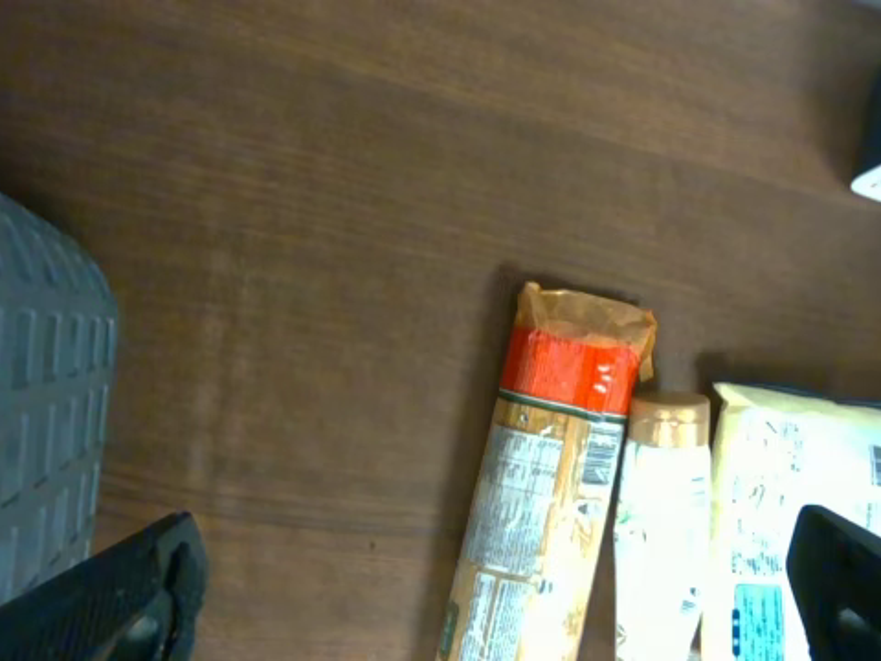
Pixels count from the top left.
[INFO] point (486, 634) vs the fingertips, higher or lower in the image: Lower.
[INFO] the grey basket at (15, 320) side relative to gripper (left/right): Left.
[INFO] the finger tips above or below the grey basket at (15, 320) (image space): Below.
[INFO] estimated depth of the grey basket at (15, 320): 18.9 centimetres.
